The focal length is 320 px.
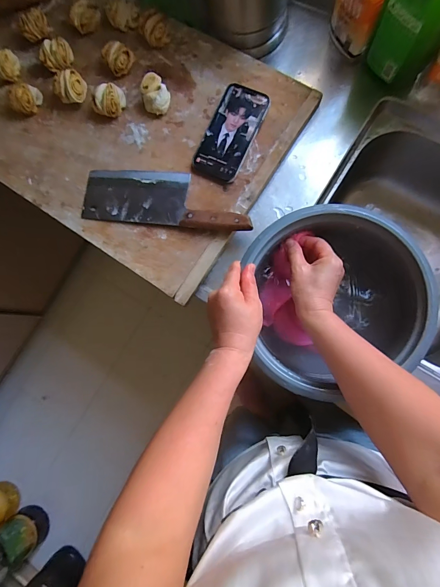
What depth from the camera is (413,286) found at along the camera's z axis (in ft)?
1.385

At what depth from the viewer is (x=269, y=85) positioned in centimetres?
55.5

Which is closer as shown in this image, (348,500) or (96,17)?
(348,500)

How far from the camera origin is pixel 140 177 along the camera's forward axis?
56.0cm

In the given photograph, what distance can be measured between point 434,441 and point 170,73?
66.6cm

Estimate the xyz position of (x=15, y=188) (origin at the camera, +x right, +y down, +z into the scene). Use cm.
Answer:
(-37.5, -19.3, 58.6)

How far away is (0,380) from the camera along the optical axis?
1384mm

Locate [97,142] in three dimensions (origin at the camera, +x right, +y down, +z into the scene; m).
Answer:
(-0.223, -0.276, 0.583)

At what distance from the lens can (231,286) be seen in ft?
1.306

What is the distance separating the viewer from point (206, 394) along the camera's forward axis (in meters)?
0.348

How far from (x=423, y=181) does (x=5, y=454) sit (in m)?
1.799

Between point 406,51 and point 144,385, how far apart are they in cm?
127.8

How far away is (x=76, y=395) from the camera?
1.426 meters

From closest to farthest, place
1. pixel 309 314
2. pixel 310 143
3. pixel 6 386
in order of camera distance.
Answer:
pixel 309 314
pixel 310 143
pixel 6 386

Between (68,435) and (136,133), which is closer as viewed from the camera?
(136,133)

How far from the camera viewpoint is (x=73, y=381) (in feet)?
4.679

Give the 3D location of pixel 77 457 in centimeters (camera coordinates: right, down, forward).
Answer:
(-62.4, 72.0, 140.0)

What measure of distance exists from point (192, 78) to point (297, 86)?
18.8 cm

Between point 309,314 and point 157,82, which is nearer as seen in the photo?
point 309,314

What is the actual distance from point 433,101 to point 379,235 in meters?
0.308

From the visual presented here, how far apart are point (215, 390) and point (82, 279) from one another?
116.0 cm

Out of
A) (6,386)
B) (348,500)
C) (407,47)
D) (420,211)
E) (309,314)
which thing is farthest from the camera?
(6,386)

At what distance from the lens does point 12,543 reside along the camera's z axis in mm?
1139
